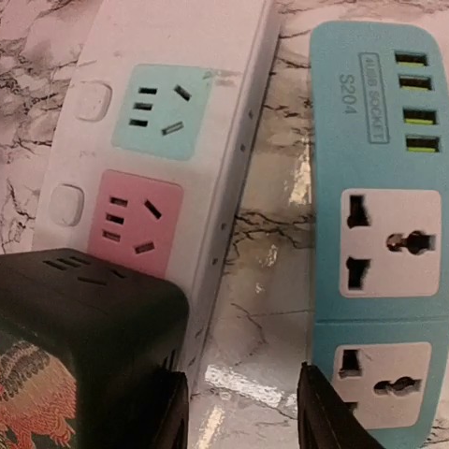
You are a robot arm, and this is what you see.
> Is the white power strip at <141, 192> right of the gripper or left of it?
Easy: left.
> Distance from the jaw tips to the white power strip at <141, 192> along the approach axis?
4.0 cm more.
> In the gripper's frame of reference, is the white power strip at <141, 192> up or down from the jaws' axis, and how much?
Shift 5.0 cm up.
